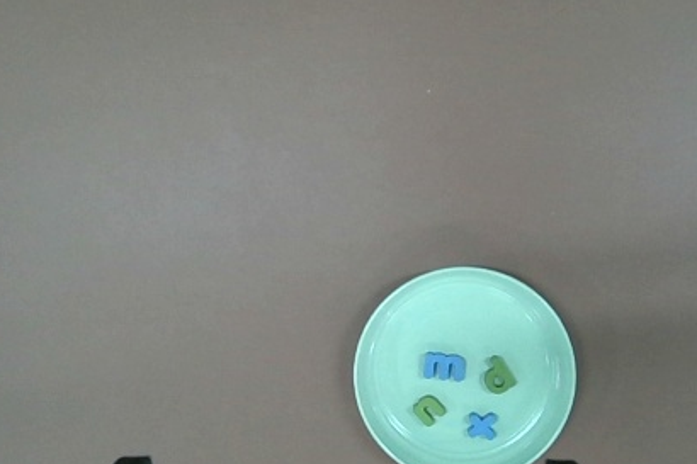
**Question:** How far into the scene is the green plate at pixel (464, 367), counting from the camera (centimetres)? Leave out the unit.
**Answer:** 61.5

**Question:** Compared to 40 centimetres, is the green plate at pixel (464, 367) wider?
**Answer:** Nope.

